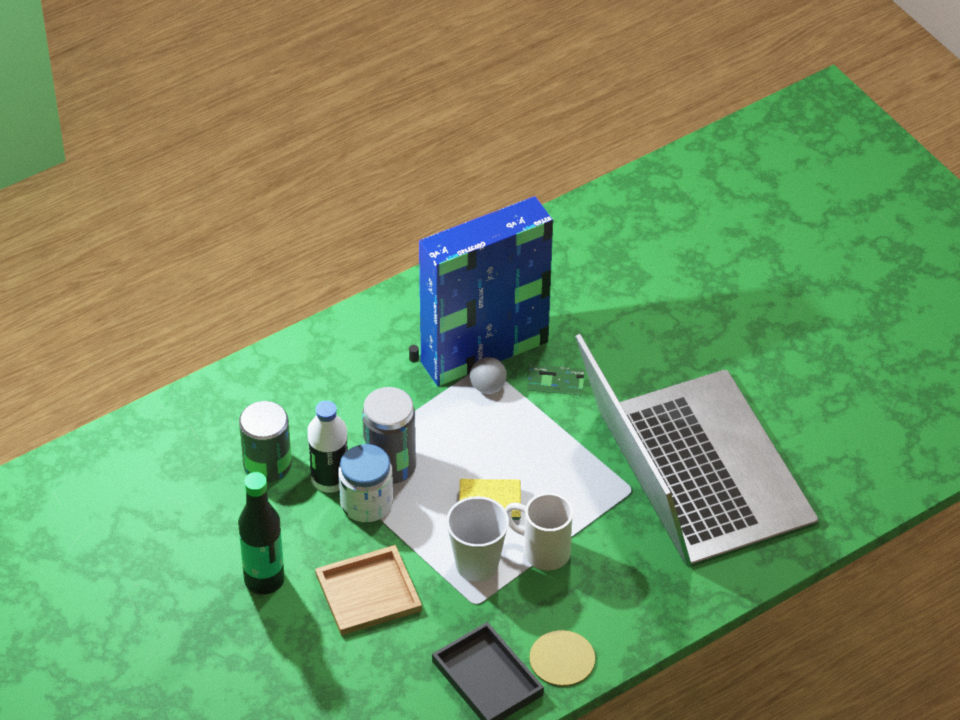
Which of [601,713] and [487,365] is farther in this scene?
[601,713]

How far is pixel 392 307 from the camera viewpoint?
427.6 cm

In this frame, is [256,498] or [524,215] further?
[524,215]

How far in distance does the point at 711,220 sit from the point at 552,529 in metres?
0.77

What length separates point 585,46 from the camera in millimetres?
5785

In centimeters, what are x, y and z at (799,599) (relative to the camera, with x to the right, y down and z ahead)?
(57.7, 43.3, 483.4)

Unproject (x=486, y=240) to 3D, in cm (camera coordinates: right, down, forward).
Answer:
(1.0, -17.8, 398.8)

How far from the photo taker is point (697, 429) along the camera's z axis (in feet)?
13.45

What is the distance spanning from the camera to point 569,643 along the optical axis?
3850mm

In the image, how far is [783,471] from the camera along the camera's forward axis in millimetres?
4048

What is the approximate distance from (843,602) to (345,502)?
1234 mm

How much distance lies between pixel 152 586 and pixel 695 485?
824 millimetres

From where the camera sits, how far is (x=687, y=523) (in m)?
3.98

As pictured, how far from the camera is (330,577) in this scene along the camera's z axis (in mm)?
3925

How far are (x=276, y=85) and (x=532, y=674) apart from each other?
7.295 feet

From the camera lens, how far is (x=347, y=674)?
150.31 inches

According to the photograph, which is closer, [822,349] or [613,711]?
[822,349]
